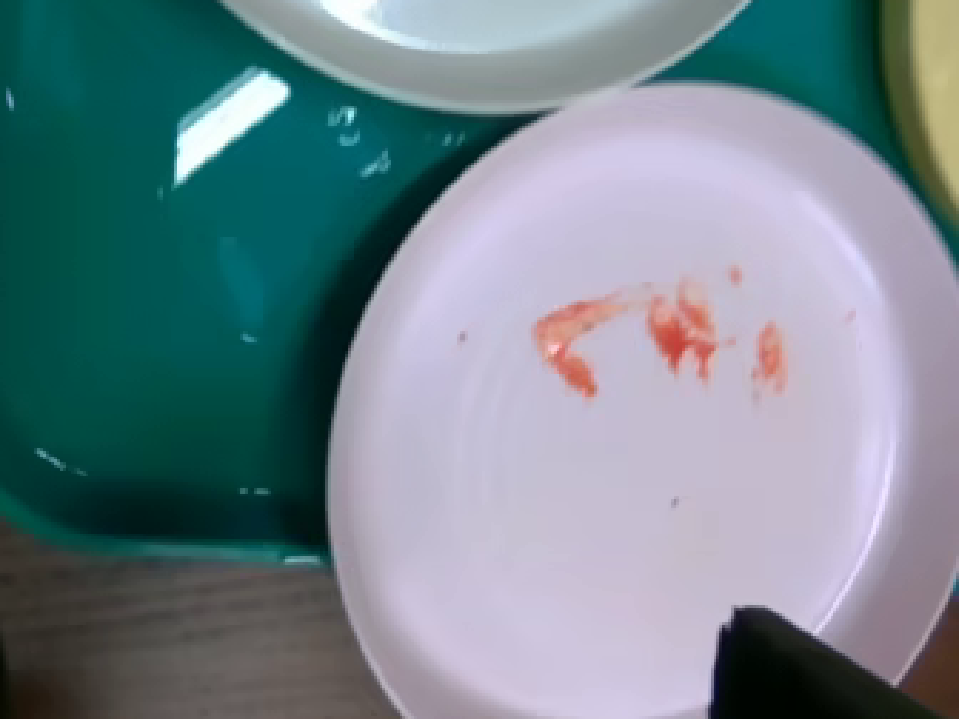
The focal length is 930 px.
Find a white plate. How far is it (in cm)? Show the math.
Position in the image: (560, 520)
Endpoints: (366, 655), (938, 237)
Span in the image = sqrt((938 - 366)**2 + (655 - 237)**2) = 708 px
Physical span ~ 18.7 cm
Distance = focal length * physical span / span in the image = 930 * 18.7 / 708 = 24.6 cm
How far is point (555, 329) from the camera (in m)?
0.240
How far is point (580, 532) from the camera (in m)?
0.251
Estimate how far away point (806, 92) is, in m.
0.253
